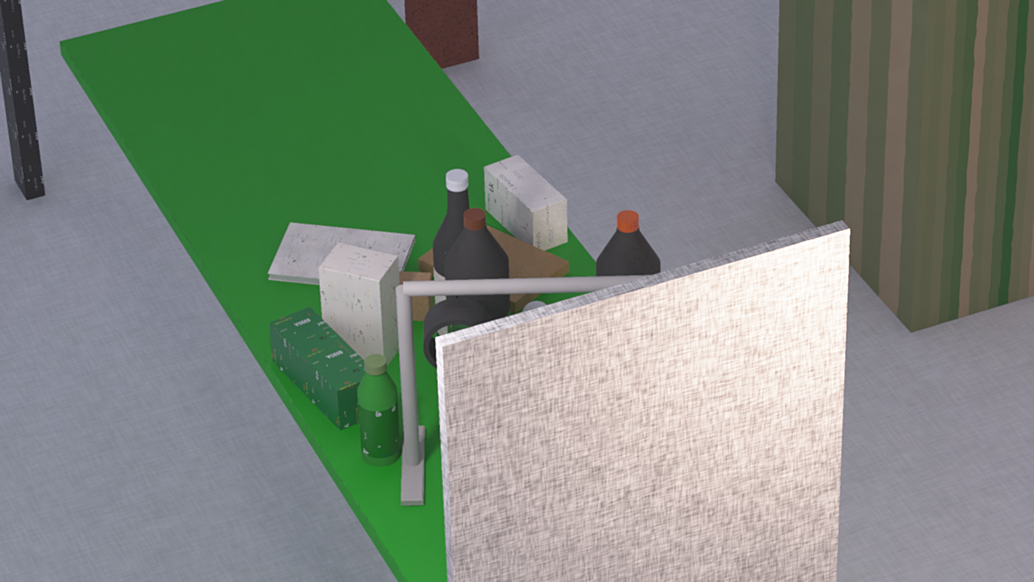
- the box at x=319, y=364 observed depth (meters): 4.89
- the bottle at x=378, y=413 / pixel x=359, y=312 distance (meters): 0.23
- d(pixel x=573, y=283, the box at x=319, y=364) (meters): 0.45
